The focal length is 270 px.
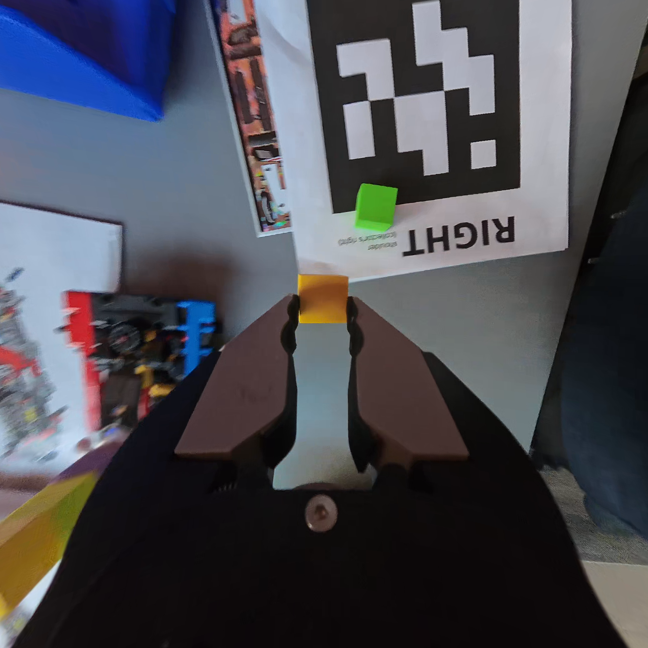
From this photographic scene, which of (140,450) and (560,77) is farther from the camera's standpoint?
(560,77)

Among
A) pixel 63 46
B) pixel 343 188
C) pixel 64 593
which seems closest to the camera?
pixel 64 593

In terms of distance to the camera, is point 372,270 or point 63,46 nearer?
point 63,46

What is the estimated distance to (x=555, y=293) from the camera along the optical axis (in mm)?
231

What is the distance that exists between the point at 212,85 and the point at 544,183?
264 millimetres

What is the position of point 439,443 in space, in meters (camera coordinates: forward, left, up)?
(0.066, -0.028, -0.029)

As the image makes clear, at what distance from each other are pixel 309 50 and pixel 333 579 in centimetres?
28.3

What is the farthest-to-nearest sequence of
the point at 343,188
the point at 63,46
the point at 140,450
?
the point at 343,188
the point at 63,46
the point at 140,450

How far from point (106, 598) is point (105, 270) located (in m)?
0.24

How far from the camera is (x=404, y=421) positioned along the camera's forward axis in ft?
0.23

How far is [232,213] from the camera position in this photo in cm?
21.6

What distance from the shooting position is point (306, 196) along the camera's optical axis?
21.4 cm

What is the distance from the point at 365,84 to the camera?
20.1cm

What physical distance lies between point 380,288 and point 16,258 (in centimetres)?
29.3

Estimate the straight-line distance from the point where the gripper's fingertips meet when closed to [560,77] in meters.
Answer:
0.24

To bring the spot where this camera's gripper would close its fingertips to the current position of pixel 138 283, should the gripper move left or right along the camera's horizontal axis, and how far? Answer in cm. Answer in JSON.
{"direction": "left", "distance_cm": 15.2}

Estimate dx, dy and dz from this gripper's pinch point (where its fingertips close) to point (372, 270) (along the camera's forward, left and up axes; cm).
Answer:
(7.3, -4.0, 2.9)

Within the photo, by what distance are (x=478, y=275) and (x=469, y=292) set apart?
0.052ft

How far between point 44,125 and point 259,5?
17.9cm

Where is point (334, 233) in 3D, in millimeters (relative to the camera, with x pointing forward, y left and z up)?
(220, -8, 73)

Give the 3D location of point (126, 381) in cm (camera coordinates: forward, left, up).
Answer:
(17.6, 12.8, -3.7)

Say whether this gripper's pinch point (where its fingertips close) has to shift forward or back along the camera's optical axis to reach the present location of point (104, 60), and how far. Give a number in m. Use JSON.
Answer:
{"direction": "forward", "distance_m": 0.042}

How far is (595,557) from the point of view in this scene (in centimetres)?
111.6

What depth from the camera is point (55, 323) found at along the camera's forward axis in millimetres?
225

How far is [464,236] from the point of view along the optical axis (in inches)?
8.74

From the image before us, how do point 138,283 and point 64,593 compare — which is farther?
point 138,283

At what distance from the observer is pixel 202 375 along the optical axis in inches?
3.32
